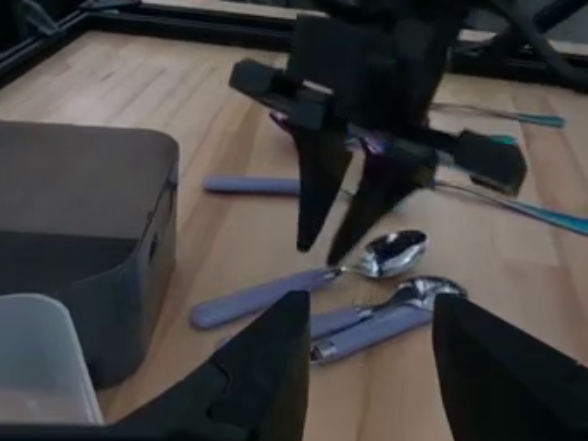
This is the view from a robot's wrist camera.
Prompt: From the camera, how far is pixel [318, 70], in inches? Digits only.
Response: 10.8

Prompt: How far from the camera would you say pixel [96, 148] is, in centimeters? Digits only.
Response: 36.6

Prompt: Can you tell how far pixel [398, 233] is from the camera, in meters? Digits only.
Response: 0.396

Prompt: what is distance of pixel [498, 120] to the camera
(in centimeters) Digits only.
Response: 58.0

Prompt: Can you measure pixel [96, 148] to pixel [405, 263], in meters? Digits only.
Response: 0.214

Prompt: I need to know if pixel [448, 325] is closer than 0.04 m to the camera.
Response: no

